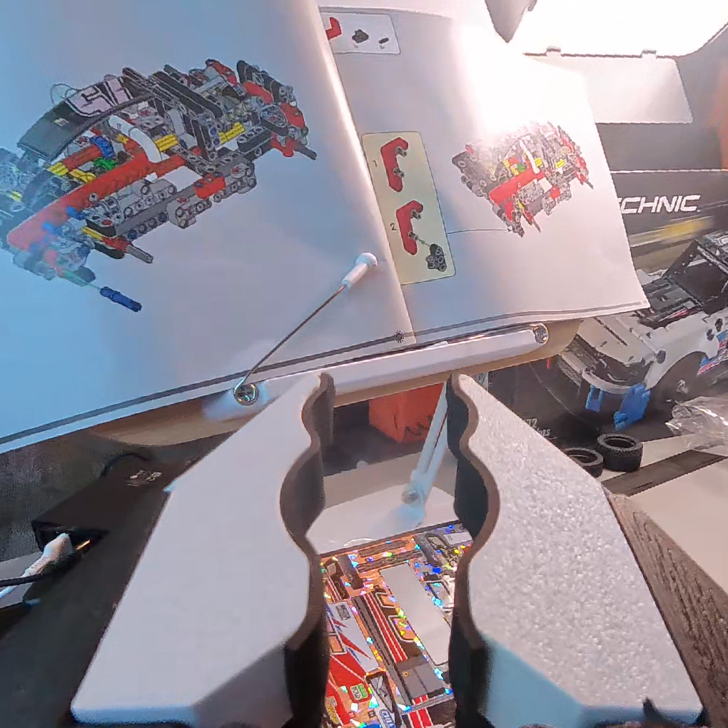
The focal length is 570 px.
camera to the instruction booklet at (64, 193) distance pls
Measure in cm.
25.1 centimetres.
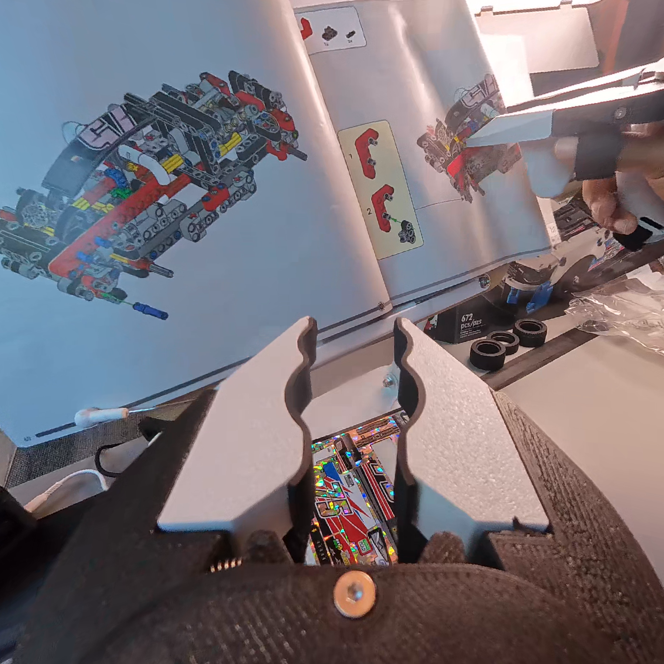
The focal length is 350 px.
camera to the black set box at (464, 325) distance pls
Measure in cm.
48.0 centimetres.
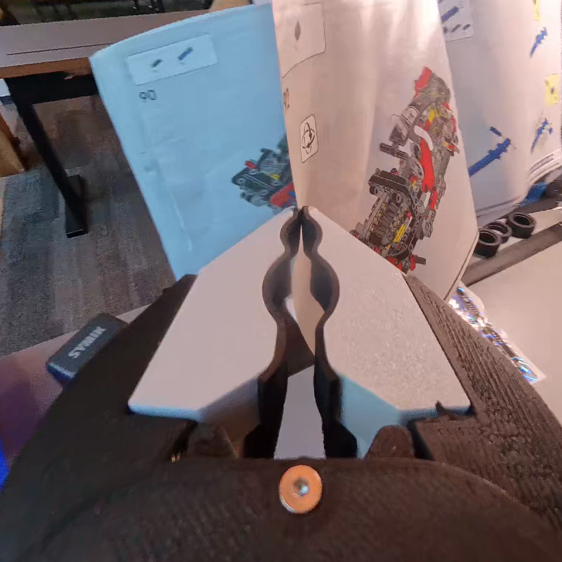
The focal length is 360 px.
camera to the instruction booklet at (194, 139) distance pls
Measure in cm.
22.5 centimetres.
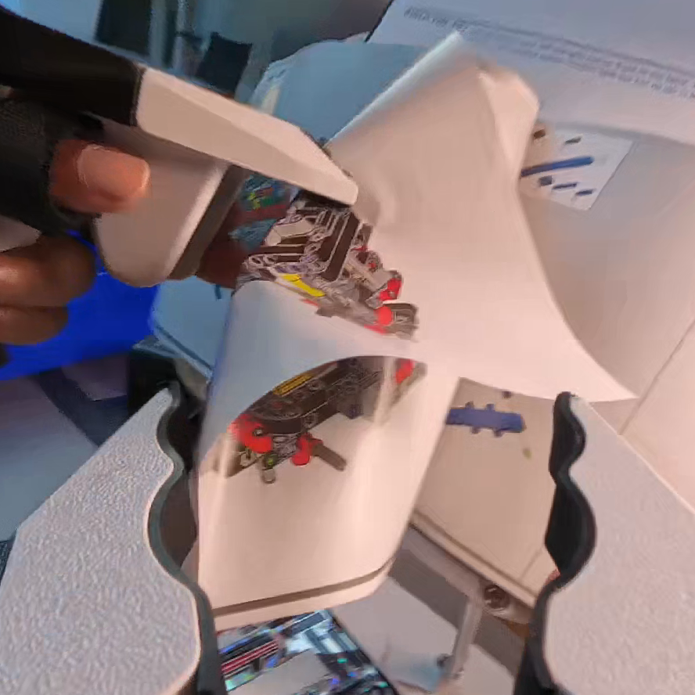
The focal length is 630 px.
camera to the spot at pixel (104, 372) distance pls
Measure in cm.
68.5 centimetres.
